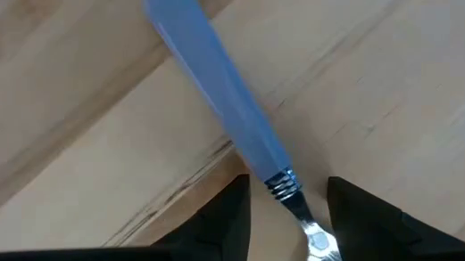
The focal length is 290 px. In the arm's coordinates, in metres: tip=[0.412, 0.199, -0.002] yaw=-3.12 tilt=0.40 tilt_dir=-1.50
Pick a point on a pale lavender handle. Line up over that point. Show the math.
Pale lavender handle: at (176, 13)
Spot straight below the gripper: (296, 187)
Gap right in the picture ≈ -0.041 m
Gap up in the picture ≈ 0.057 m
Picture right, in the arm's axes = (cos(yaw), sin(yaw)) = (cos(-3.12), sin(-3.12)) = (-1.000, -0.022)
Picture up, in the arm's axes = (-sin(yaw), cos(yaw)) = (0.022, -1.000)
Move = gap right × picture right + gap up × picture up = -0.041 × (-1.000, -0.022) + 0.057 × (0.022, -1.000) = (0.042, -0.056) m
Goal = tip + move = (0.412, 0.199) + (0.042, -0.056) = (0.454, 0.143) m
Distance to move = √(0.042² + (-0.056)²) = 0.070 m
Lined up already (within 0.02 m)? 0.070 ≥ 0.02, so no
